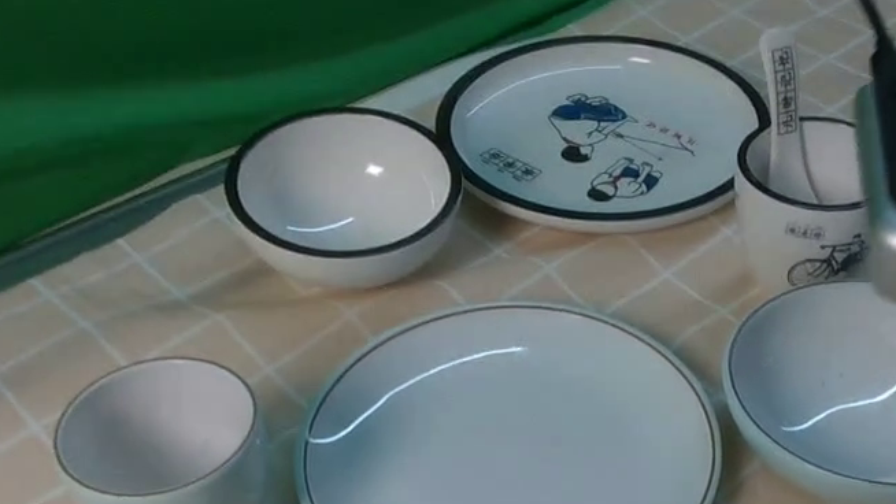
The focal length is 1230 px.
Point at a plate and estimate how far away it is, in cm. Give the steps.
Position in the image: (513, 447)
Endpoints: (296, 460), (721, 460)
Size in pixels = 721 − 296 = 425 px
Actual size ≈ 17.9 cm
Distance = focal length × actual size ÷ size in pixels = 1230 × 17.9 ÷ 425 = 51.8 cm
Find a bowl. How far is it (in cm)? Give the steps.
Position in the image: (343, 180)
Endpoints: (226, 198), (459, 198)
Size in pixels = 459 − 226 = 233 px
Actual size ≈ 11.0 cm
Distance = focal length × actual size ÷ size in pixels = 1230 × 11.0 ÷ 233 = 58.1 cm
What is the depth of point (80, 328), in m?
0.601
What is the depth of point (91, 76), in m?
0.643
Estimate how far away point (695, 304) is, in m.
0.623
